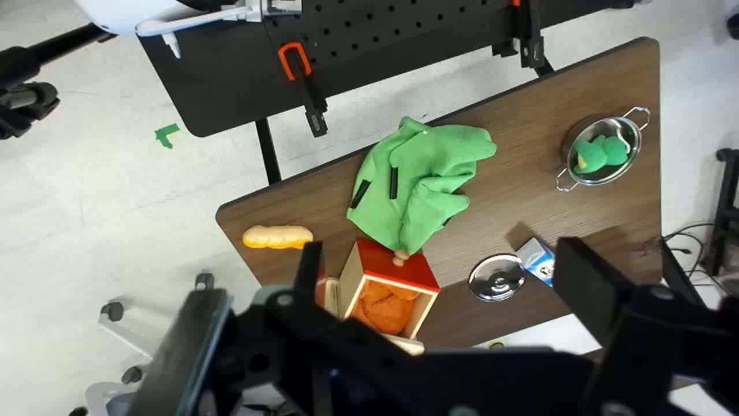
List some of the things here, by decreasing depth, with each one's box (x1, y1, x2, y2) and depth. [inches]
- green tape piece: [154, 123, 180, 148], 49.7 in
- silver pot lid: [468, 254, 527, 302], 27.6 in
- blue white box: [516, 237, 554, 287], 25.4 in
- orange cloth: [351, 280, 419, 335], 24.9 in
- yellow bread toy: [242, 225, 313, 249], 24.0 in
- red wooden box: [317, 240, 441, 354], 23.9 in
- green cloth: [347, 117, 497, 254], 22.8 in
- green plush toy: [573, 135, 607, 174], 22.5 in
- metal pot: [556, 107, 651, 192], 22.4 in

